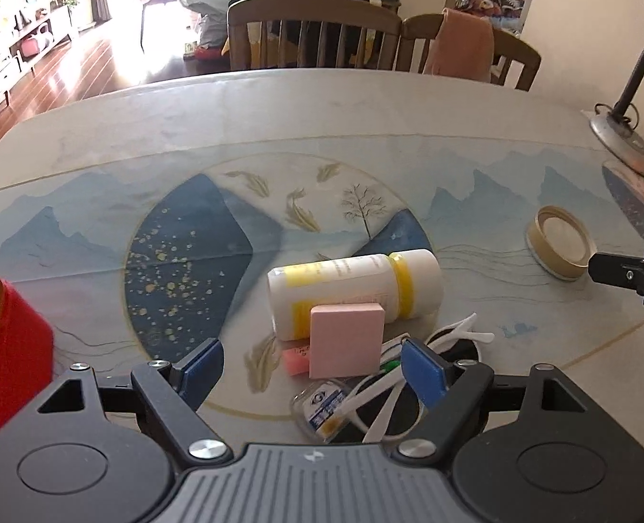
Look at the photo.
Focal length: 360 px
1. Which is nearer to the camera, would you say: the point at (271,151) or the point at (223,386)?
the point at (223,386)
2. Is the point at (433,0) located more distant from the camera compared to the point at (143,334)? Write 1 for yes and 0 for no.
1
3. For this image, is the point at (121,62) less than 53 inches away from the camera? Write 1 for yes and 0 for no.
0
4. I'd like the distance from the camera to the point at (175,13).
91.8 inches
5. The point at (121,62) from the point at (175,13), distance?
24.8 inches
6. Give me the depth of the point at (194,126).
14.3 inches
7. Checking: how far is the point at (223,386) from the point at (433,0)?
85.8 inches
